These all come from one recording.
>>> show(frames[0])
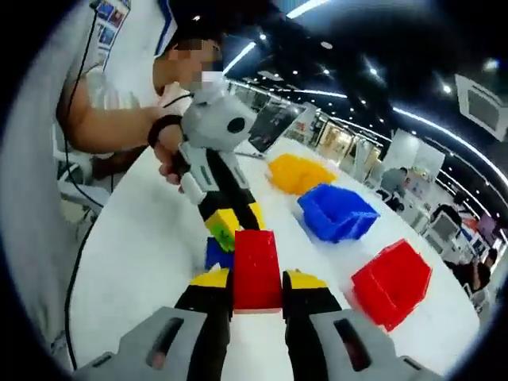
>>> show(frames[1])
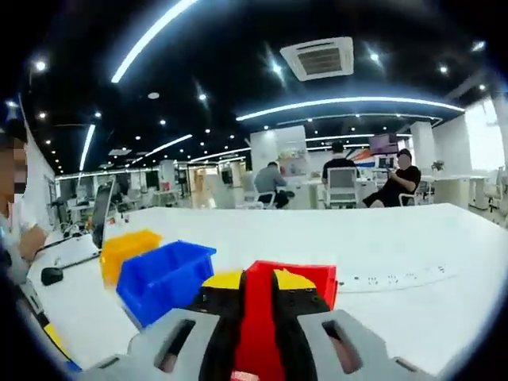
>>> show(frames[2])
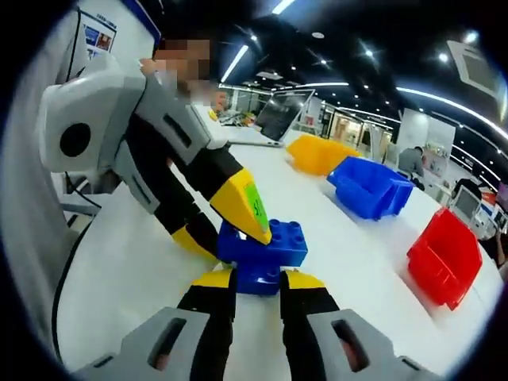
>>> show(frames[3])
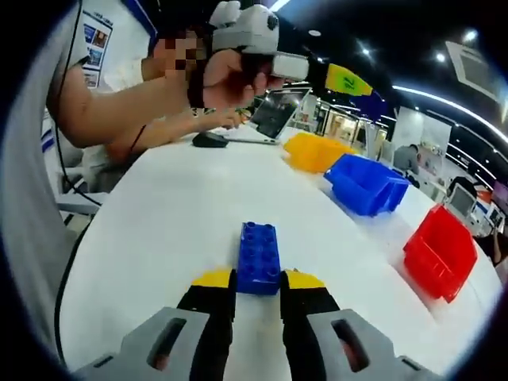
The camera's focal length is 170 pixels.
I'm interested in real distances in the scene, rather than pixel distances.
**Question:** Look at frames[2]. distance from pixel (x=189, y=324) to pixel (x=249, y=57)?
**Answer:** 523.3 centimetres

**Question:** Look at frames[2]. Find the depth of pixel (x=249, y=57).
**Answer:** 360.1 centimetres

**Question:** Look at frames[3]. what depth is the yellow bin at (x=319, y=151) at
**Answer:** 36.7 centimetres

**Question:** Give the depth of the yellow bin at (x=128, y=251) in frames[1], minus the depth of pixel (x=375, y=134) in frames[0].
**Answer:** -401.2 centimetres

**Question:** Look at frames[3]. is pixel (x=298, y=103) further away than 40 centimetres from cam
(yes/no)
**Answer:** Yes

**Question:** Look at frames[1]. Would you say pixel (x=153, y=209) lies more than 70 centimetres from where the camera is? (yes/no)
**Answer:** Yes

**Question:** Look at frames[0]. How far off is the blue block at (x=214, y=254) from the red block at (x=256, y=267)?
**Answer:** 6.1 centimetres

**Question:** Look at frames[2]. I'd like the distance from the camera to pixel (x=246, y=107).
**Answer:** 501.0 centimetres

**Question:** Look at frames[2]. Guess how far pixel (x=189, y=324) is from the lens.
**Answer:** 4.4 centimetres

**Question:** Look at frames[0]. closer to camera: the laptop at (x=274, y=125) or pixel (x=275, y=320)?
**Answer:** Pixel (x=275, y=320)

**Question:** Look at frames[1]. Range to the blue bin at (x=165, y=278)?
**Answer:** 17.9 centimetres

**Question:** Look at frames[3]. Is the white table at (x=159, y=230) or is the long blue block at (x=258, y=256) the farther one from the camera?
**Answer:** The white table

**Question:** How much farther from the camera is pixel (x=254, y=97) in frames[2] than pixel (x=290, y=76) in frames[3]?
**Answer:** 474.1 centimetres

